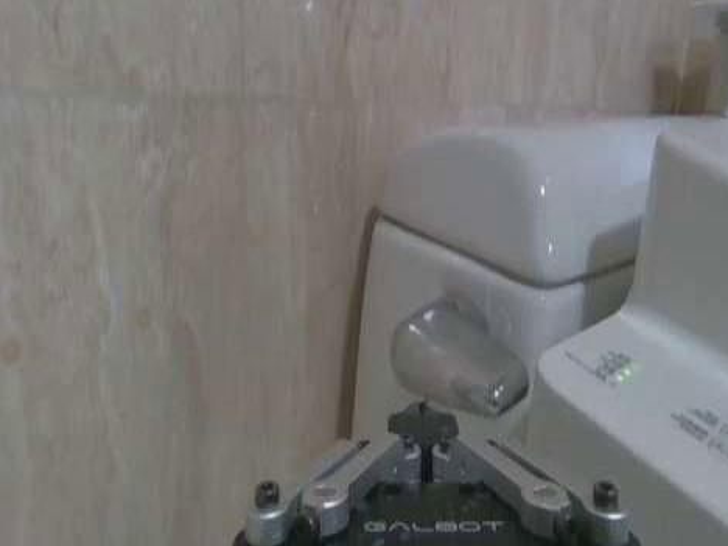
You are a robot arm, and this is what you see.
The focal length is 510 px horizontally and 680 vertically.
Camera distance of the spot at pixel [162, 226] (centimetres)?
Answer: Depth: 32.3 centimetres.
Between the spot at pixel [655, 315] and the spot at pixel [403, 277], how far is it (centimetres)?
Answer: Around 16.5 centimetres.
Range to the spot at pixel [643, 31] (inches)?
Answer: Looks like 27.1 inches.
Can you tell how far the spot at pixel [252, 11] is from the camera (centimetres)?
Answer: Depth: 33.5 centimetres.
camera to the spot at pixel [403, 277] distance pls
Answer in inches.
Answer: Roughly 14.2 inches.
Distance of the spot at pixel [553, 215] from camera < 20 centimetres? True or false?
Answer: false
